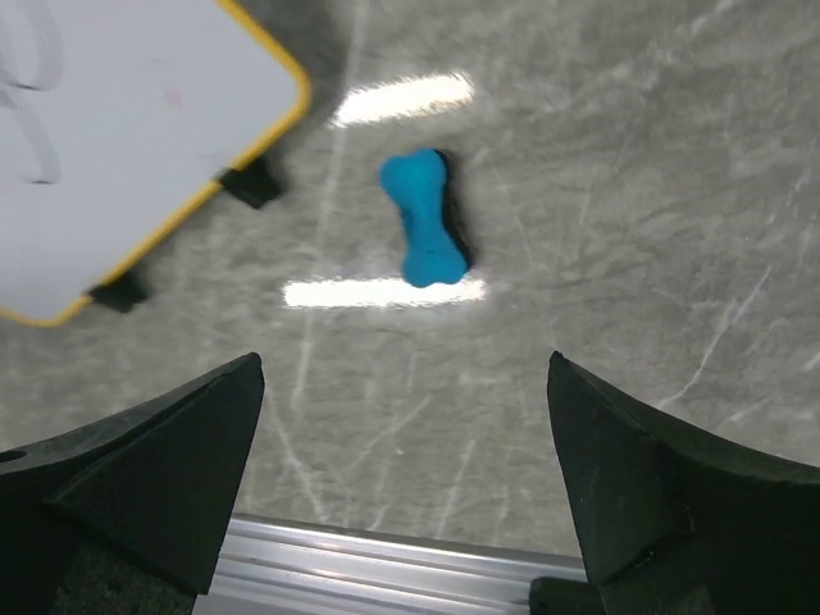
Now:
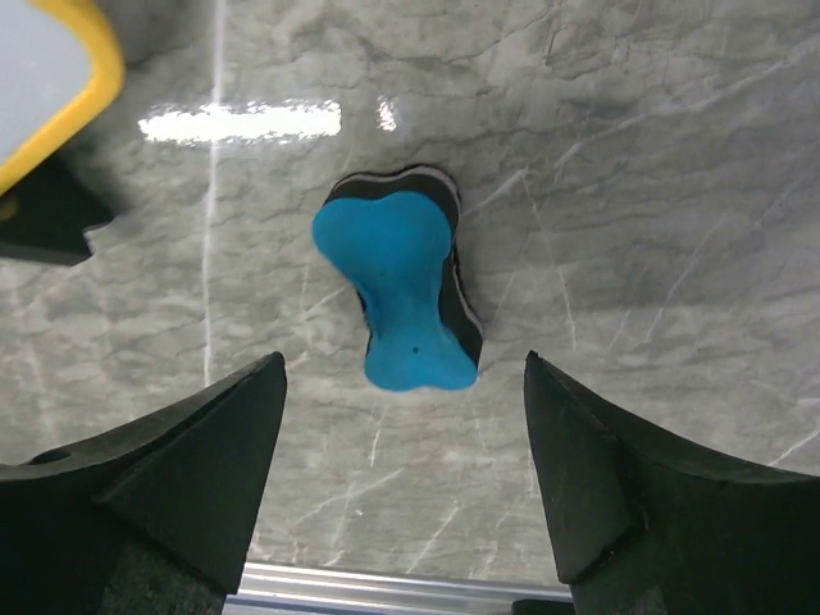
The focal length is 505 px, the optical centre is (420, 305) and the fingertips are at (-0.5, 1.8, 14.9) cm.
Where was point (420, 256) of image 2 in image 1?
[431, 185]
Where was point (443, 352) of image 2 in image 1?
[445, 251]
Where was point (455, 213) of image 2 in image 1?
[452, 165]
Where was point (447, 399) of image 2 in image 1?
[459, 319]
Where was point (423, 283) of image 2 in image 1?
[432, 202]
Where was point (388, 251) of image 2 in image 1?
[415, 184]
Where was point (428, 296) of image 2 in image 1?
[435, 210]
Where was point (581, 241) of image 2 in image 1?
[522, 189]
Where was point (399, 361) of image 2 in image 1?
[420, 262]
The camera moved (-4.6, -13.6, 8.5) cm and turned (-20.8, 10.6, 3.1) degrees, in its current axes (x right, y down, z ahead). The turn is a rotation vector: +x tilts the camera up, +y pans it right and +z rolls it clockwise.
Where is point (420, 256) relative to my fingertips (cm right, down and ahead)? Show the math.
Match in image 1: (431, 185)
Lens distortion: small
Without the rotation = (431, 185) rotated by (20.8, -10.6, -3.1) degrees = (316, -40)
Disparity in y = -40 - 256 = -296 px
Pixels from centre = -40 - 305 = -345 px
Depth = (focal length * move down - pixels from centre * move ahead) / disparity = (505 * (-13.6) - (-345) * 8.5) / (-296) = (-6868 - (-2932.5)) / (-296) = -3935.5 / (-296) = 13.3 cm
Right of the camera = (x - centre x) * depth / focal length = (420 - 420) * 13.3 / 505 = 0.0 cm
Down from the camera = (y - centre y) * depth / focal length = (256 - 305) * 13.3 / 505 = -1.3 cm
From the fingertips = (right, down, depth) - fingertips = (0.0, -1.3, 13.3) - (-0.5, 1.8, 14.9) = (0.5, -3.1, -1.6) cm
Between the fingers? no
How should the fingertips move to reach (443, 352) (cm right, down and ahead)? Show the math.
Match in image 1: (445, 251)
Lens distortion: small
Without the rotation = (445, 251) rotated by (20.8, -10.6, -3.1) degrees = (339, 48)
Disparity in y = 48 - 352 = -304 px
Pixels from centre = 48 - 305 = -257 px
Depth = (focal length * move down - pixels from centre * move ahead) / disparity = (505 * (-13.6) - (-257) * 8.5) / (-304) = (-6868 - (-2184.5)) / (-304) = -4683.5 / (-304) = 15.4 cm
Right of the camera = (x - centre x) * depth / focal length = (443 - 420) * 15.4 / 505 = 0.7 cm
Down from the camera = (y - centre y) * depth / focal length = (352 - 305) * 15.4 / 505 = 1.4 cm
From the fingertips = (right, down, depth) - fingertips = (0.7, 1.4, 15.4) - (-0.5, 1.8, 14.9) = (1.2, -0.4, 0.5) cm
Between the fingers? maybe
